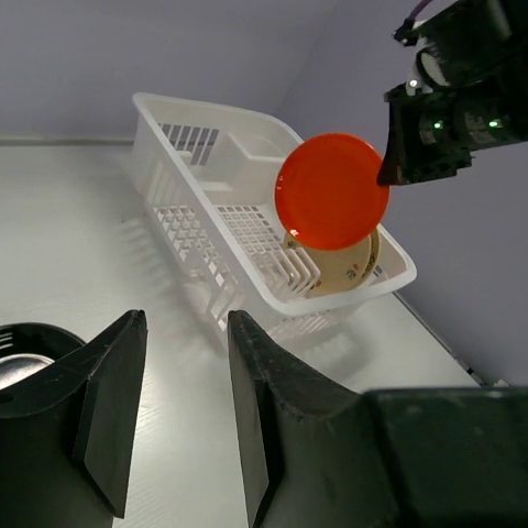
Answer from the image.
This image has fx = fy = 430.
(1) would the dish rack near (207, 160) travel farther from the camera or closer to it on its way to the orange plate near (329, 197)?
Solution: Closer
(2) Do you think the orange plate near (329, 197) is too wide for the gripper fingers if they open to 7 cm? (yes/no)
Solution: Yes
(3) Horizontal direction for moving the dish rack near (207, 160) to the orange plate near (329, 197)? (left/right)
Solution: Right
